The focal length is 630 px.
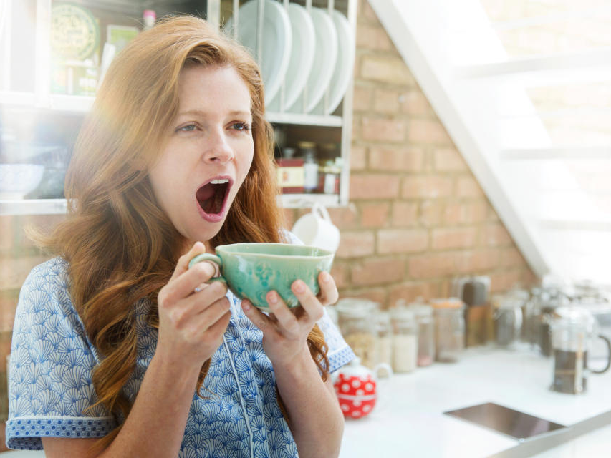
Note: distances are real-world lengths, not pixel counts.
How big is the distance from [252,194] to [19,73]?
1.71 feet

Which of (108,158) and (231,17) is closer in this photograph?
(108,158)

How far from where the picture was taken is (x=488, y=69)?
1899mm

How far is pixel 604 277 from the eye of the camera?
2441 millimetres

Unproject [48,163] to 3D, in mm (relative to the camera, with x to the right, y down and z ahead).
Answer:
(-522, -133, 1289)

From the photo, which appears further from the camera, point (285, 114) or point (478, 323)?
point (478, 323)

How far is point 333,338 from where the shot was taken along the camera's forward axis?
3.96 ft

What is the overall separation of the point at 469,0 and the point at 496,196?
2.42 ft

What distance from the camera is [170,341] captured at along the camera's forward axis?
768 mm

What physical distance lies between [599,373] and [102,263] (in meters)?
1.61

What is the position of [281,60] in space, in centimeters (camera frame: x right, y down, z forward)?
(-5, -38, 142)

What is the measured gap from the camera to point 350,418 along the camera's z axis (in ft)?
5.10

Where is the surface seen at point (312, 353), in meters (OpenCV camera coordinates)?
(0.01, 0.22, 1.10)

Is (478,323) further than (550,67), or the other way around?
(478,323)

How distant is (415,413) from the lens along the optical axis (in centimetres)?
161

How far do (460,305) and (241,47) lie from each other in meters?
1.26

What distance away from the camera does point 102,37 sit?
139cm

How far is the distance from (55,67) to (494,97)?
4.78 feet

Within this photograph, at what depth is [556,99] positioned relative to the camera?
2598 millimetres

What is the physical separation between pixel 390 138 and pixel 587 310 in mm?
839

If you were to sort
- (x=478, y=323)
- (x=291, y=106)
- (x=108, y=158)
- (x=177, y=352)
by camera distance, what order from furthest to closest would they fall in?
(x=478, y=323) > (x=291, y=106) > (x=108, y=158) > (x=177, y=352)

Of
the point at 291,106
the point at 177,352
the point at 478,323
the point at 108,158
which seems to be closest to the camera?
the point at 177,352

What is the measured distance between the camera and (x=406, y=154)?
84.3 inches
